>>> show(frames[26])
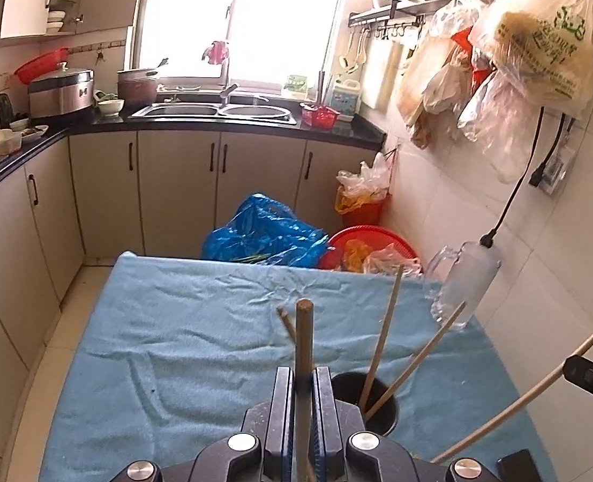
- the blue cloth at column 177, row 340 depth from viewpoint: 43.0 cm
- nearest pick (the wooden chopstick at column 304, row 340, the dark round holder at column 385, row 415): the wooden chopstick
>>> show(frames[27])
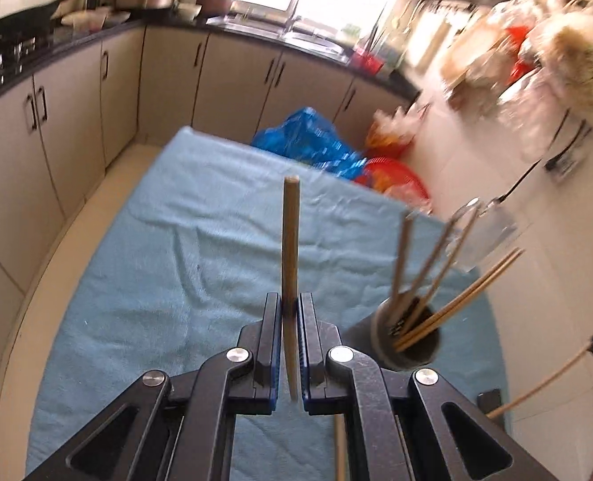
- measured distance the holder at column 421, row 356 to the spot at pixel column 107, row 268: 36.6 cm
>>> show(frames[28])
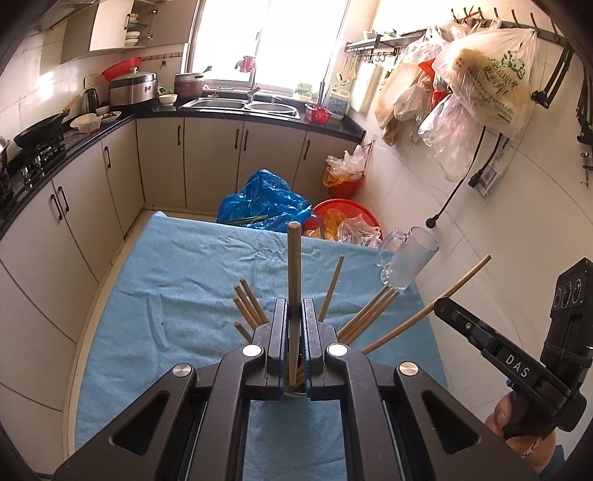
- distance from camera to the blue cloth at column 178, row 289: 39.1 cm
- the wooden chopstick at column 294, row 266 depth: 13.0 cm
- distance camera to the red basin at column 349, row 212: 97.4 cm
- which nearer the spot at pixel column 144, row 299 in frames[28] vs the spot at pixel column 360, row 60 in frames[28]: the spot at pixel column 144, row 299 in frames[28]
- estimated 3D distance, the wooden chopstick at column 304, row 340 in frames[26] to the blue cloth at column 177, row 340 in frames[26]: 37.8 cm
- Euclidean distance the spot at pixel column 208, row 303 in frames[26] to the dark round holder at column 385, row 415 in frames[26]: 32.6 cm
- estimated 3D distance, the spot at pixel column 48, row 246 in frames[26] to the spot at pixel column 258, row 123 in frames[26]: 105.2 cm
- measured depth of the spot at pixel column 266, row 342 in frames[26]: 46.1 cm
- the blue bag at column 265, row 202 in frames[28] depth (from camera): 86.1 cm
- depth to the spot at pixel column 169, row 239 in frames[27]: 32.1 cm
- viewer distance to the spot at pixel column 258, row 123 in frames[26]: 135.4 cm
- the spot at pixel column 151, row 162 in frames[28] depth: 124.5 cm
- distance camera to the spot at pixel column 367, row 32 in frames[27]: 135.6 cm
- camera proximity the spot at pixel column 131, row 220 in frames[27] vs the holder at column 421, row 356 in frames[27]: the holder at column 421, row 356 in frames[27]
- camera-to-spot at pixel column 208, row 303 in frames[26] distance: 50.7 cm
